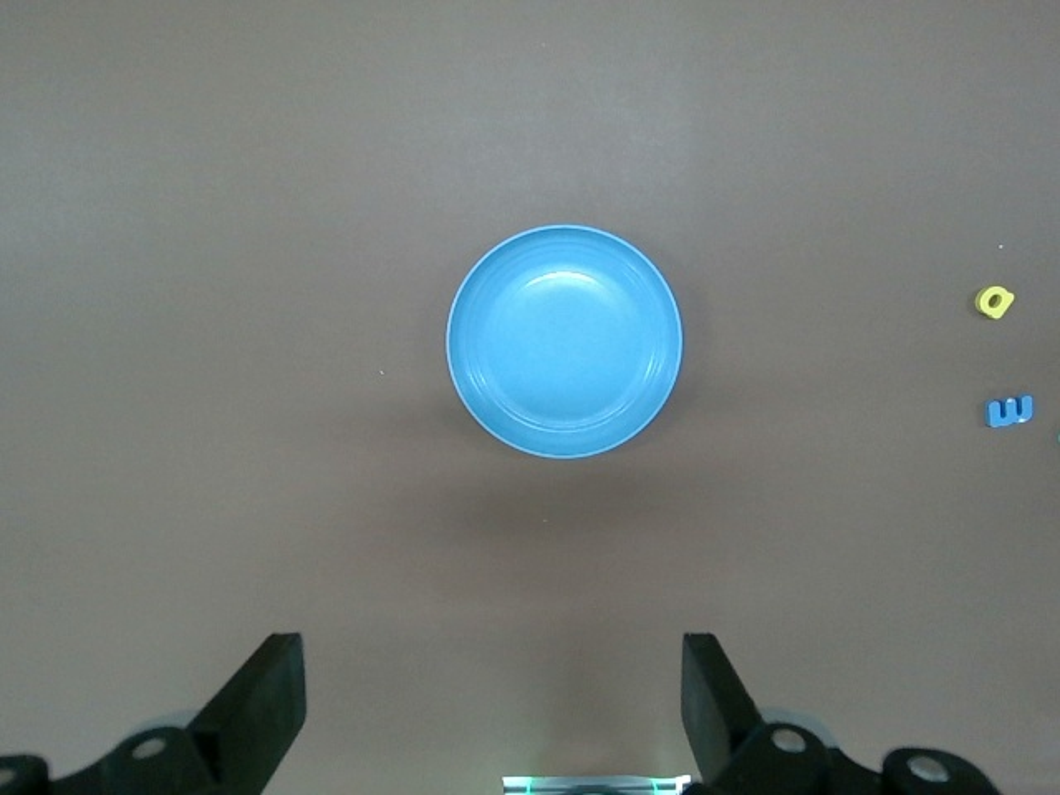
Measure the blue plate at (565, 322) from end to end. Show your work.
Actual size ≈ 19.7 cm
Edge pixels: (448, 342), (681, 342)
Size in the image = 681 - 448 = 233 px
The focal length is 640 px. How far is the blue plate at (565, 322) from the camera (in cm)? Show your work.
Depth = focal length · actual size / size in the image = 640 · 19.7 / 233 = 54.1 cm
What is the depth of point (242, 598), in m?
0.628
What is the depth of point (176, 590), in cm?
62.9
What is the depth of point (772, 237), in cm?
53.6
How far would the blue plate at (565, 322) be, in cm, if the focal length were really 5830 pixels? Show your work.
Depth = focal length · actual size / size in the image = 5830 · 19.7 / 233 = 492.9 cm
